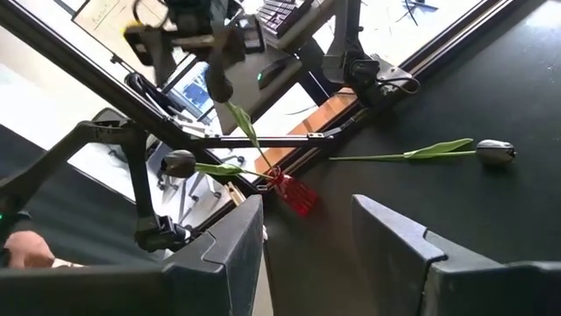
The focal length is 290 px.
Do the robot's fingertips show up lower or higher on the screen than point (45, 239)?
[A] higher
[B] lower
A
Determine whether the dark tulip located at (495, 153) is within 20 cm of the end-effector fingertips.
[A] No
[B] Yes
A
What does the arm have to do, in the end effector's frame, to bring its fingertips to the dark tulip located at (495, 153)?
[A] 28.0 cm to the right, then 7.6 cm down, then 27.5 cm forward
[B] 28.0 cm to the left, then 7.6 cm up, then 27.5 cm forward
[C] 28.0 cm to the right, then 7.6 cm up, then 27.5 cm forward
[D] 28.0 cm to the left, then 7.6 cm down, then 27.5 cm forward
A
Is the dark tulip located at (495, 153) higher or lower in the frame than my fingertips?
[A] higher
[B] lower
A
